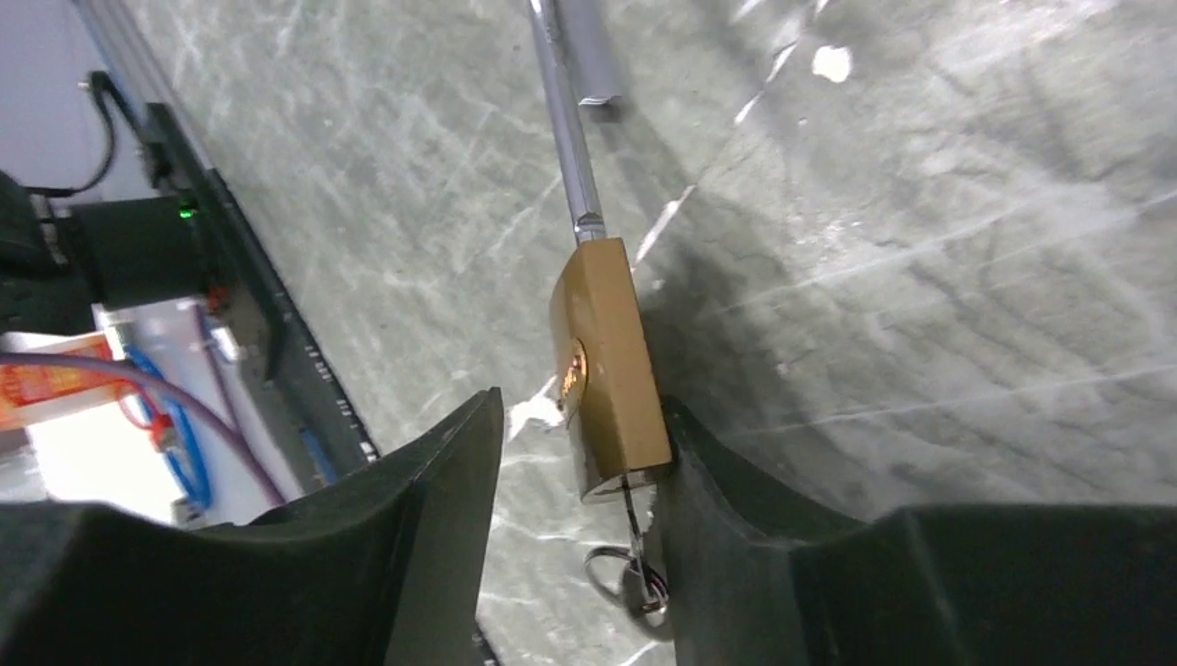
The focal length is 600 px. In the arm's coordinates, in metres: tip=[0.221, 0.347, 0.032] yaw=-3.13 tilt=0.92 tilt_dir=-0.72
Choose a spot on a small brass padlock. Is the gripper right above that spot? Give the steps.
Small brass padlock: at (611, 405)
Spot straight below the gripper: (629, 383)
Error right in the image ≈ 0.029 m, ignoring height (the point only appears left of the landing spot because of the viewpoint)
Error up in the image ≈ 0.016 m, ignoring height (the point only appears below the landing spot because of the viewpoint)
Image right, in the arm's axes = (cos(yaw), sin(yaw)) = (cos(-3.13), sin(-3.13)) = (-1.000, -0.012)
Image up, in the arm's axes = (-sin(yaw), cos(yaw)) = (0.012, -1.000)
Move = error right × image right + error up × image up = 0.029 × (-1.000, -0.012) + 0.016 × (0.012, -1.000) = (-0.029, -0.016) m
Target = tip + move = (0.221, 0.347) + (-0.029, -0.016) = (0.192, 0.331) m
Length of the move = √((-0.029)² + (-0.016)²) = 0.033 m
Lined up (within 0.02 m)? 0.033 ≥ 0.02, so no
